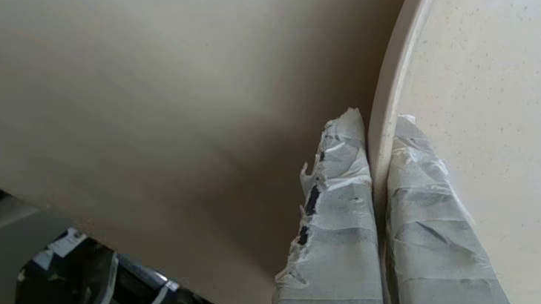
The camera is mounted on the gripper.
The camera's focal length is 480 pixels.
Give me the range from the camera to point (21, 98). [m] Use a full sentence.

From where the picture was taken, point (21, 98) is about 0.130 m away.

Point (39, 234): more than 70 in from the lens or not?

no

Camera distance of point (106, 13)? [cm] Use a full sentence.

Point (106, 13) is at a depth of 12.7 cm.

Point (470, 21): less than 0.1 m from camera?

no

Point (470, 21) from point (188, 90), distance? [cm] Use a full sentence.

In the real scene, point (470, 21) and point (188, 90) are separated by 9.0 cm, point to point.

